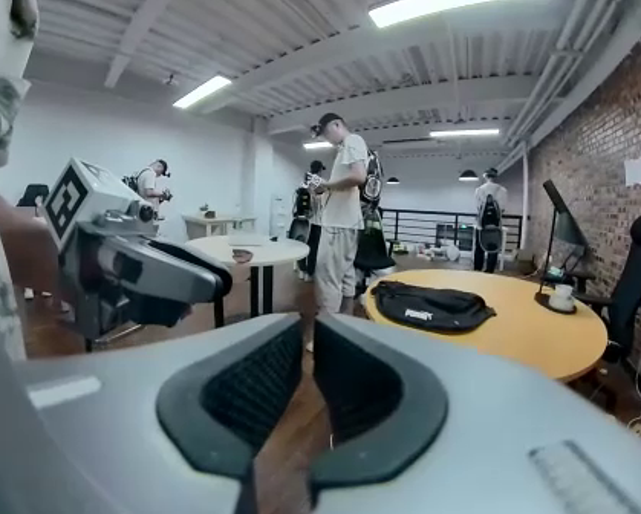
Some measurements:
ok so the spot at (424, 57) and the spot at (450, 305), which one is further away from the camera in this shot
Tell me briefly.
The spot at (424, 57), I'd say.

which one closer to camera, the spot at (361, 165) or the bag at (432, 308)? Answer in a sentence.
It's the bag at (432, 308).

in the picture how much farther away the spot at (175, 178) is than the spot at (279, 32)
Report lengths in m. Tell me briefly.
Roughly 1.65 m.

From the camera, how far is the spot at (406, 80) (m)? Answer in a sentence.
I'd estimate 2.63 m.

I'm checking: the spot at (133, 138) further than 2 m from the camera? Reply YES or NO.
YES

